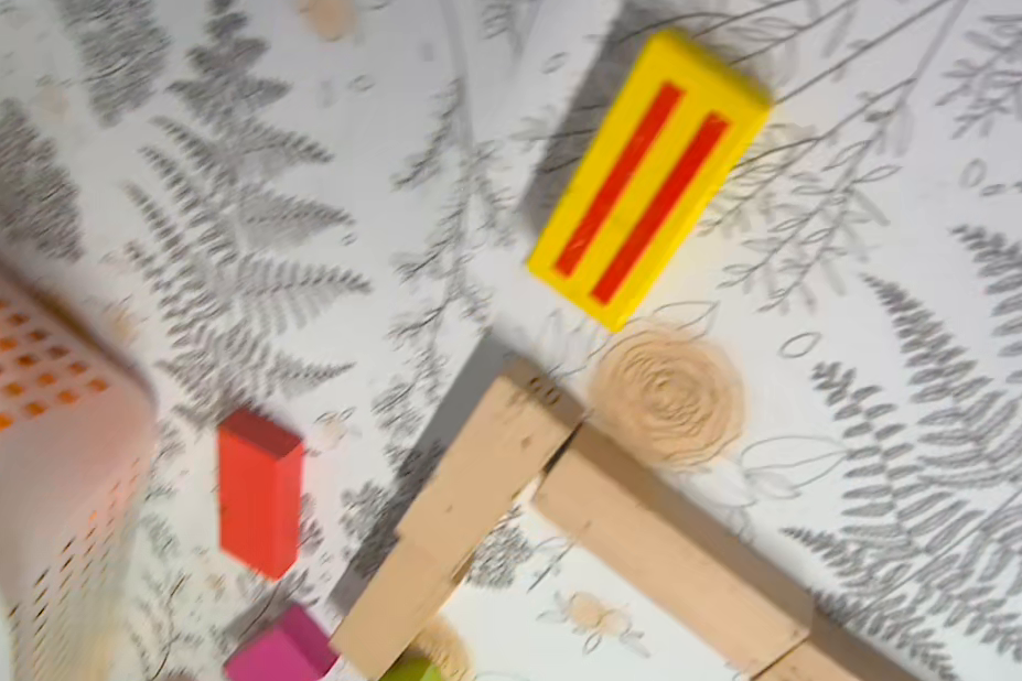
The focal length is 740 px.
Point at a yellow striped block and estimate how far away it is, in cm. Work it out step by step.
Position in the image: (647, 176)
Opposite edges: (589, 145), (701, 216)
Size in the image = sqrt((701 - 589)^2 + (216 - 145)^2) = 133 px
True size ≈ 2.8 cm
Depth = focal length * true size / size in the image = 740 * 2.8 / 133 = 15.6 cm
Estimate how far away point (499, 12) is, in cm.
17.6
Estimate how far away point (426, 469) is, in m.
0.249
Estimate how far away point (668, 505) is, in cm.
19.9
